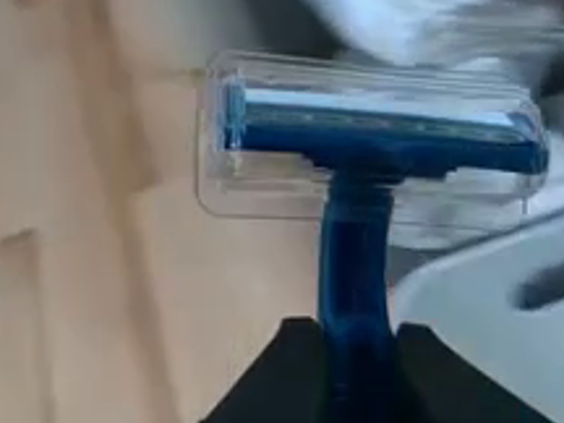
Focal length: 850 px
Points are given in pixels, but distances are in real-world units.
Let me check the distance from the spot at pixel 16,16 to the spot at pixel 445,356. Tell me briefly.
Answer: Around 45 centimeters.
What distance separates the blue razor at pixel 353,181 from the camera? Tell me briefly.
Answer: About 10 centimeters from the camera.
How far is the spot at pixel 413,369 from where the picture was taken? Tell me briefly.
Answer: Somewhere near 9 centimeters.
checking depth order, the spot at pixel 445,356 or the spot at pixel 116,408 nearer the camera? Tell me briefly.
Answer: It looks like the spot at pixel 445,356 is nearer.
Which is further off, the spot at pixel 191,103 or the spot at pixel 16,16? Tell me briefly.
Answer: Probably the spot at pixel 16,16.
Give me the range from the camera to the spot at pixel 137,176. Tell me briefly.
Answer: Roughly 37 centimeters from the viewpoint.
